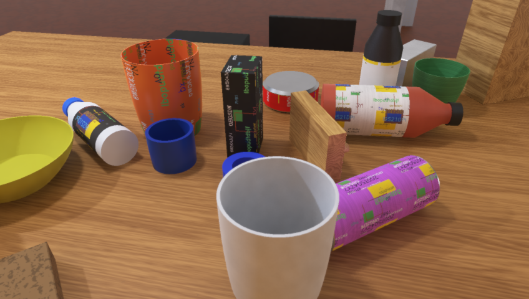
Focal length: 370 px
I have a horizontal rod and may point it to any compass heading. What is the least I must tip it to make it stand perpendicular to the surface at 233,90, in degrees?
0
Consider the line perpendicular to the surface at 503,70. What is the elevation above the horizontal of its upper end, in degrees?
0
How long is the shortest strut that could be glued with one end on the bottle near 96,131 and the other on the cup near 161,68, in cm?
2
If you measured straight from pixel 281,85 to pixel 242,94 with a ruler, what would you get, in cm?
16
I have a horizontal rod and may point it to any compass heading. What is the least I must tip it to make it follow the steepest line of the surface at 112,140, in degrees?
90
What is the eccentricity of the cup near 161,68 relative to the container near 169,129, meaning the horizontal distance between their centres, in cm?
8
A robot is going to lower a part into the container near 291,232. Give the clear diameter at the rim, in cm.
8
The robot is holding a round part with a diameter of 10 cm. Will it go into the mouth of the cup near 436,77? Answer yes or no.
No.
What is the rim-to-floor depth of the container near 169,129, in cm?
4
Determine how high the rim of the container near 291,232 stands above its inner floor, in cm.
9
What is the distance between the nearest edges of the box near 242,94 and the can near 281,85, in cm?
7
